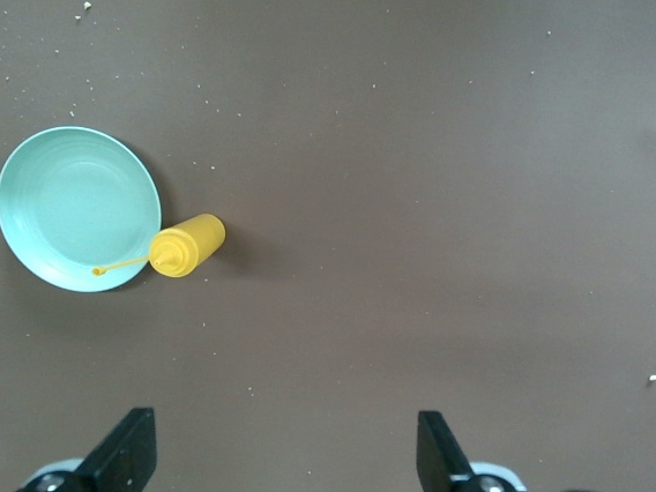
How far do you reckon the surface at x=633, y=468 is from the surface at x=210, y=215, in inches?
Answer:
26.8 in
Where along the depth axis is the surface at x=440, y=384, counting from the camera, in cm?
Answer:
59.9 cm
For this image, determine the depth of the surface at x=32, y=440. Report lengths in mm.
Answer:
610 mm
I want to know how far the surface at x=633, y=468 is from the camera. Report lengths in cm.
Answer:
62.5 cm
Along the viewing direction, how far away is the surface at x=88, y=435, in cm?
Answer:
60.9 cm
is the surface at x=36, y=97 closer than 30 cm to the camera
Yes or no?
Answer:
no
